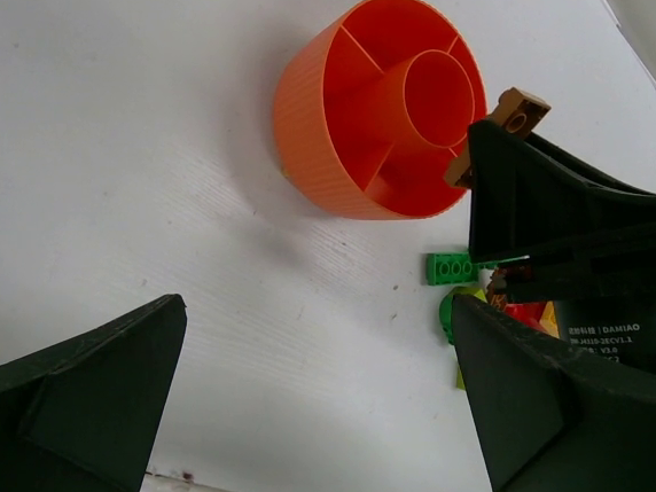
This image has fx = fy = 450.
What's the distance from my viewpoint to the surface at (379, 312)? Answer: It's roughly 41 cm from the lens.
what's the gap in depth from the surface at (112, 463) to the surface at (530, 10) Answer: Depth difference is 41 cm.
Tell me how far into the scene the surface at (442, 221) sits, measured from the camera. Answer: It's about 45 cm away.
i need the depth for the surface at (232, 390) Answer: The camera is 34 cm from the surface at (232, 390).
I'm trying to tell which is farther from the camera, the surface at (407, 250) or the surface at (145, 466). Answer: The surface at (407, 250), by depth.
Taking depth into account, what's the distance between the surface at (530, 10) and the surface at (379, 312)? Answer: About 40 cm.
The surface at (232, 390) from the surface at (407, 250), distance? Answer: roughly 20 cm
